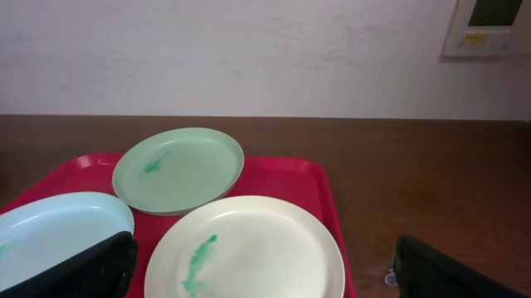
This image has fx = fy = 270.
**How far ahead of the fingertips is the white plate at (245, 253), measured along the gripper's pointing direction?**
146 millimeters.

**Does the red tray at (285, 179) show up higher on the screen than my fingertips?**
Yes.

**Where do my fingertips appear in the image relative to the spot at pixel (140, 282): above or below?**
Above.

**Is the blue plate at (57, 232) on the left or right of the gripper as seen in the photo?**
Left.

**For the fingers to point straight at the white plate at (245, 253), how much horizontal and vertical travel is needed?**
20 millimeters to the left / 155 millimeters down.

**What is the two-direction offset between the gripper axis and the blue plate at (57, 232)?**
248 millimeters to the left / 154 millimeters down.

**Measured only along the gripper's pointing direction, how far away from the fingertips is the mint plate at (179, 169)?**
304 millimeters.

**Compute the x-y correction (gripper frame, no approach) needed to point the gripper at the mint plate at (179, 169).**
135 millimeters to the left / 138 millimeters down.

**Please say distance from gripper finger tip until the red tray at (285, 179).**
321 millimeters.

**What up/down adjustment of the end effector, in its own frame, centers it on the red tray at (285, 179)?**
144 millimeters down.

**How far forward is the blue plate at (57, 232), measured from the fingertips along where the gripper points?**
176 millimeters.

